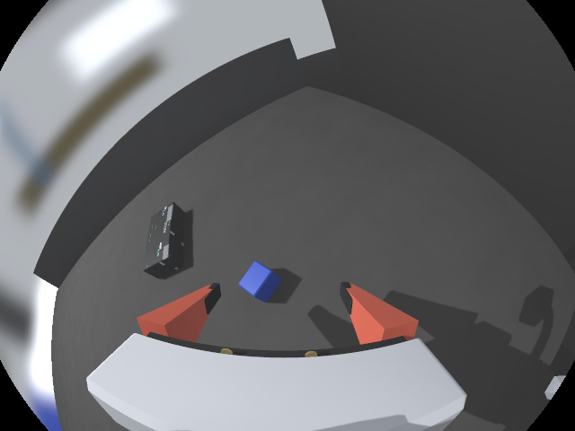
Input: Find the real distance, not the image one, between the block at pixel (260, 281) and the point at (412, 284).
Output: approximately 0.157 m
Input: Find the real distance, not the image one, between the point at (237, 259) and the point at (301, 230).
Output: approximately 0.093 m
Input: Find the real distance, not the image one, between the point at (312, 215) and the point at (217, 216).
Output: approximately 0.157 m
